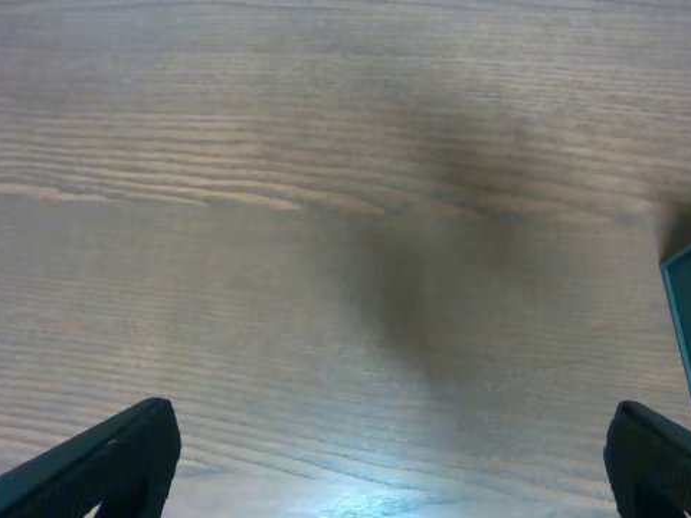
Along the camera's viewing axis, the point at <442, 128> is three hundred fifty-three millimetres out.
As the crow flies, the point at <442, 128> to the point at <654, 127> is one hundred fifty-six millimetres.
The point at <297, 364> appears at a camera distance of three hundred fifteen millimetres.
